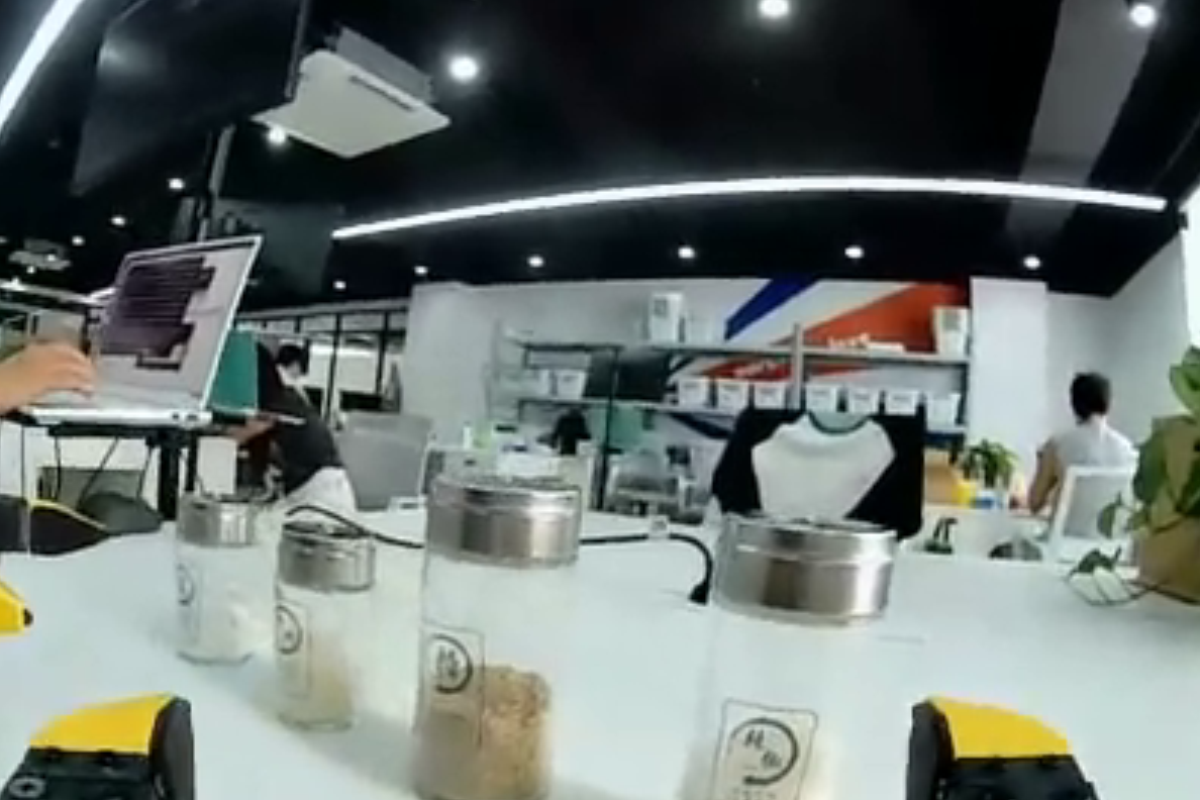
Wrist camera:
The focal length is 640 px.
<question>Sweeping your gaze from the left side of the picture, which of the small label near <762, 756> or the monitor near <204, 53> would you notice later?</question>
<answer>the small label</answer>
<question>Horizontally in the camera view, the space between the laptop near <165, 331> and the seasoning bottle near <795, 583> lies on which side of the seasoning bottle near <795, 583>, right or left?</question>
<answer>left</answer>
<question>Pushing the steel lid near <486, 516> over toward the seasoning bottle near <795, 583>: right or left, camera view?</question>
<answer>right</answer>
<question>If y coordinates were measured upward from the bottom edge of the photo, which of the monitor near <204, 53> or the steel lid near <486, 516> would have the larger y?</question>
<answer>the monitor</answer>
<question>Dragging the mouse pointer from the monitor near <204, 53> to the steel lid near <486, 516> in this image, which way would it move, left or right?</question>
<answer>right</answer>
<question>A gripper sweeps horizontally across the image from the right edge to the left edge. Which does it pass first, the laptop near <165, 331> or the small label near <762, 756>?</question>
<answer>the small label</answer>
